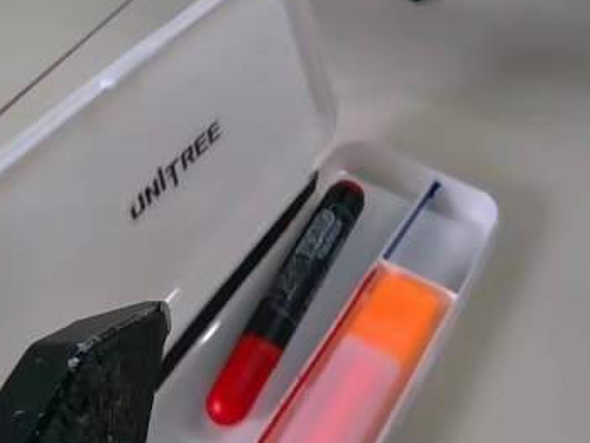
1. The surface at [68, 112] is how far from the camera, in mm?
Looks like 204 millimeters.
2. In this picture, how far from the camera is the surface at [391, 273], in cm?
I'd estimate 27.0 centimeters.
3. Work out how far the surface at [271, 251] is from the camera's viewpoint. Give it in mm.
294 millimeters or so.
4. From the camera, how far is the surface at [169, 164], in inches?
It's about 9.6 inches away.
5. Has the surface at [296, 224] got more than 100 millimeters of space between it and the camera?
Yep.
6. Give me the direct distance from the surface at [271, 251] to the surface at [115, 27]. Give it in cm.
The distance is about 18.7 centimeters.
